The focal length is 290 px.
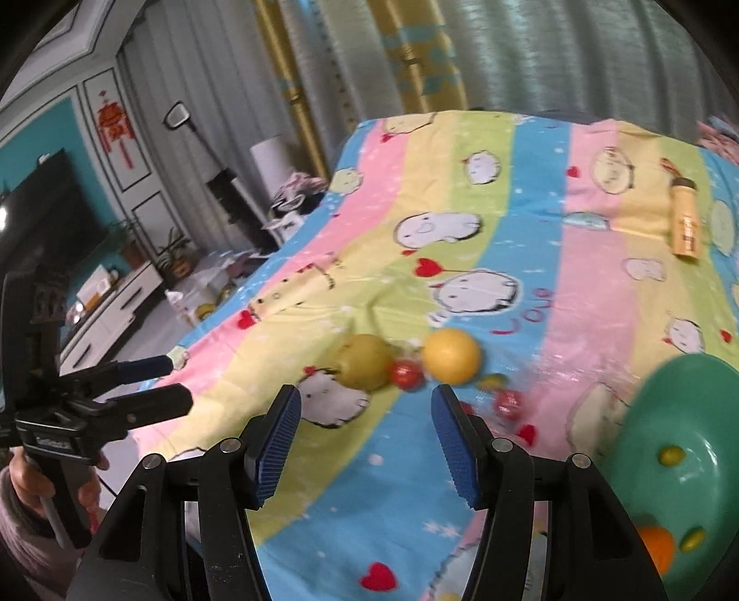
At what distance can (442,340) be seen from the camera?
0.843ft

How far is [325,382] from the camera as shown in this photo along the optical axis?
0.29 m

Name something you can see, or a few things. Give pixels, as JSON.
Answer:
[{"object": "green bowl", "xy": [683, 416]}, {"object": "orange", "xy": [656, 547]}]

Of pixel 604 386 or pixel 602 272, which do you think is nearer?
pixel 604 386

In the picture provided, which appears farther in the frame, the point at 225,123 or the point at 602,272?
the point at 225,123

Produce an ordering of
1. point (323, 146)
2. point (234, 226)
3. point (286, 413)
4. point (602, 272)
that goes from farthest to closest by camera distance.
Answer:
point (234, 226), point (323, 146), point (602, 272), point (286, 413)

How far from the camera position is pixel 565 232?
38.2 cm

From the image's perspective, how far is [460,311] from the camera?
30.1cm

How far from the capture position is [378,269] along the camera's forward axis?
45.3cm

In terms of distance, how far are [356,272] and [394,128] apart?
420 millimetres

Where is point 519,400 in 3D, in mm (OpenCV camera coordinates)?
(129, 71, 209)

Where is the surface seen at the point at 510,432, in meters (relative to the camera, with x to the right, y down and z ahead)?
(0.122, 0.099, 0.206)

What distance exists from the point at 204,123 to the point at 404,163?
4.736ft

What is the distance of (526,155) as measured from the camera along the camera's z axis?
1.390 ft

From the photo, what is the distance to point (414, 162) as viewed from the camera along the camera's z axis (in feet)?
1.87

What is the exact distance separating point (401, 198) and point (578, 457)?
2.042ft

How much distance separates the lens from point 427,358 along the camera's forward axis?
0.26 meters

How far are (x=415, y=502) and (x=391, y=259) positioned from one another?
0.36 metres
